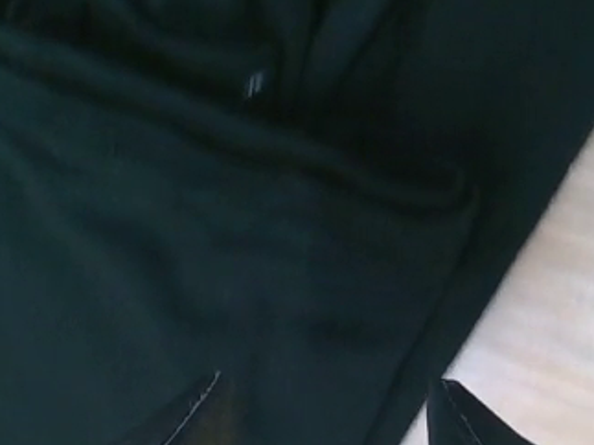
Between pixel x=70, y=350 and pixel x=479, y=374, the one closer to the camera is pixel x=479, y=374.
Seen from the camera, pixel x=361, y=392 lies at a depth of 0.209 m.
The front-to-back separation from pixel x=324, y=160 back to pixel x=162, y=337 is 0.033 m.
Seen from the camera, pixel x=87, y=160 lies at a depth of 0.220 m.
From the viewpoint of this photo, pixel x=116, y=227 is 0.223 m away.
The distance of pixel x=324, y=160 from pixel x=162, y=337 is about 0.080 m.
